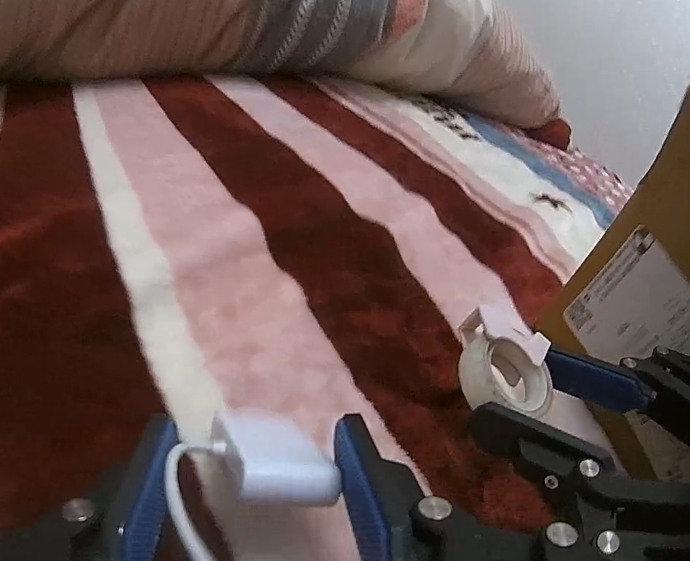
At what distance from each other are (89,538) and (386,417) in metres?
0.134

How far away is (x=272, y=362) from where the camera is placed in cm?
17.8

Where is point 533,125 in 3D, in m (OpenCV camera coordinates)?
(0.333, -0.263, 0.682)

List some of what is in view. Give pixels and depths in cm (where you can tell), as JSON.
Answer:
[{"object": "rolled duvet", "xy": [85, 3], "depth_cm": 30.7}, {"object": "white adapter", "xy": [276, 458]}]

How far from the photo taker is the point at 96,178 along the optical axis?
24.3cm

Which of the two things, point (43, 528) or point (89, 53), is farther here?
point (89, 53)

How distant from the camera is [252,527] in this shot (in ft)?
0.415

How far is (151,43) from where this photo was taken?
38.1 cm

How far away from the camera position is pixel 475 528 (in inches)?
2.80

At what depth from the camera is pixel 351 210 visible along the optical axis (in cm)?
27.9

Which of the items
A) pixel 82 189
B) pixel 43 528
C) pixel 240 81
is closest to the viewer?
pixel 43 528

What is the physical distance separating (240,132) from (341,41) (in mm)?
214

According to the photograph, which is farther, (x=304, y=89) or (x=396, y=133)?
(x=304, y=89)

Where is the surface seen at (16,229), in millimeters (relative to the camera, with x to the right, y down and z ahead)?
(-172, -31, 186)

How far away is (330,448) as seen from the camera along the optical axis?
0.519ft

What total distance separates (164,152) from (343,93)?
292 mm

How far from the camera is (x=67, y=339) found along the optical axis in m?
0.151

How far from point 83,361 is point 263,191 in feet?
0.520
